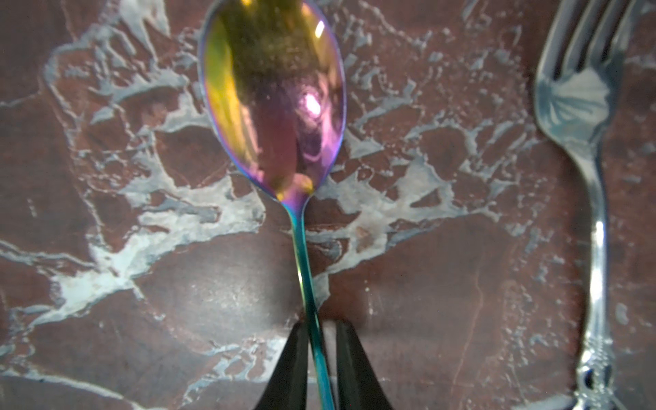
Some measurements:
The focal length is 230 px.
How far off is the iridescent spoon at [273, 102] from whoever took this picture? Tell me briefly.
Answer: It's 7.3 cm away.
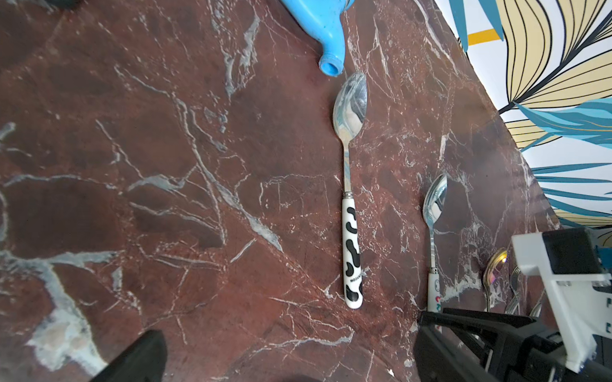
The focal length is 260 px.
How far off is the spot at [546, 98] from whoever took this picture? Tell me briefly.
Answer: It's 44.9 cm away.
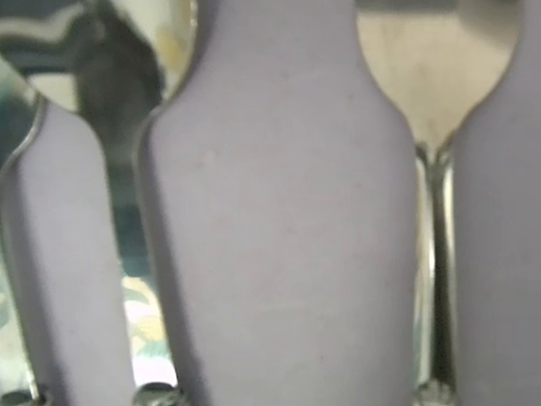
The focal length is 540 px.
How far off is the spot at [448, 180] from whoever took this picture? Tell me briefly.
Answer: It's 7.7 cm away.
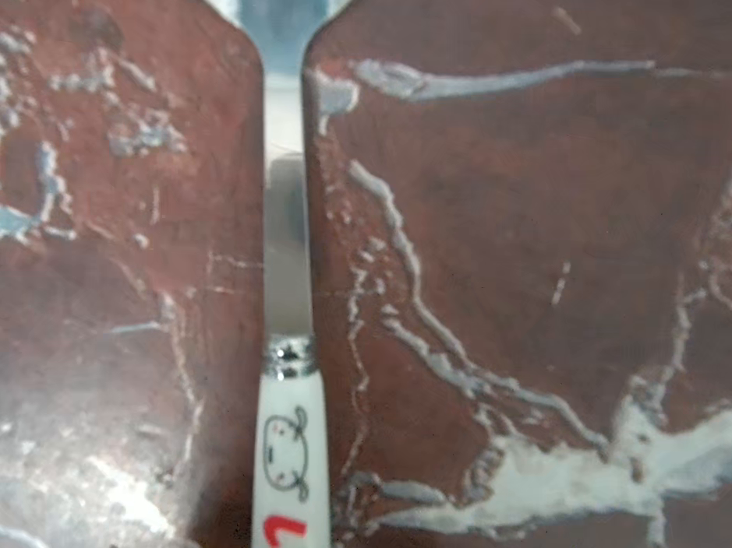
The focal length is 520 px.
How far off is the spot at [318, 451] from whoever took this picture? Tell me briefly.
Answer: It's 8.3 cm away.
